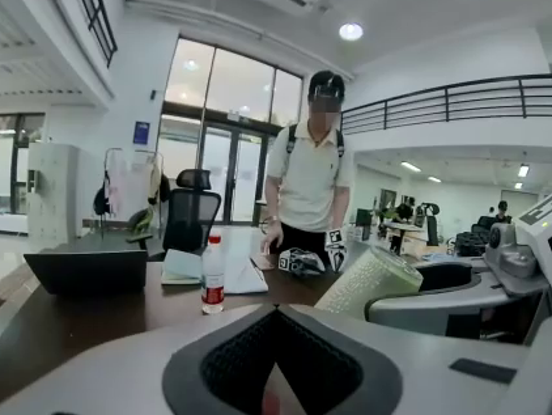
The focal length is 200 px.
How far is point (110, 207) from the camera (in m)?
2.773
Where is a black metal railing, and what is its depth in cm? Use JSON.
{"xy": [411, 109], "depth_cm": 353.5}
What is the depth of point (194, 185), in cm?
157.7
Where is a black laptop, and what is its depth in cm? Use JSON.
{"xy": [118, 272], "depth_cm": 43.1}
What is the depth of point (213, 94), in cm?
390.0
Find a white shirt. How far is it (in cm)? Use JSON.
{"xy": [315, 169], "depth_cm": 99.6}
